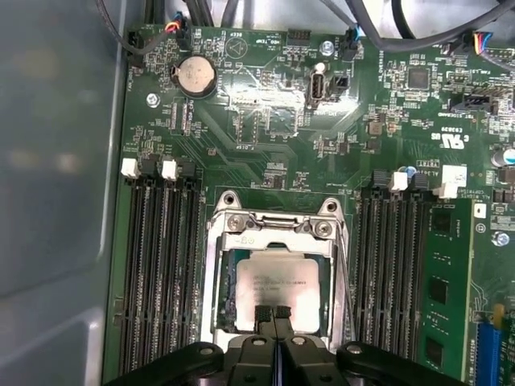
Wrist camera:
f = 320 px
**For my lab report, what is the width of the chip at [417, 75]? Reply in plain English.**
My estimate is 0.012 m.

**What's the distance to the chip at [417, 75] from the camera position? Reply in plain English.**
Around 0.175 m.

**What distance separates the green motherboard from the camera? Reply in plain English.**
It's 0.176 m away.

